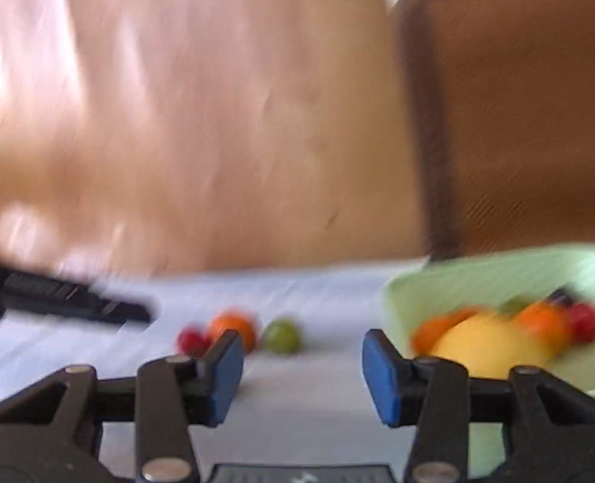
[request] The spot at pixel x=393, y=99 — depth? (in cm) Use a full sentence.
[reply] The estimated depth of the spot at pixel x=393, y=99 from the camera is 42.7 cm.
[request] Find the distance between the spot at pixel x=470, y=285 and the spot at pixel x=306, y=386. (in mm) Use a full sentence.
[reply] The distance of the spot at pixel x=470, y=285 from the spot at pixel x=306, y=386 is about 133 mm.
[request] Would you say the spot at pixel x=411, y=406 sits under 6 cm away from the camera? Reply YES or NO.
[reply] NO
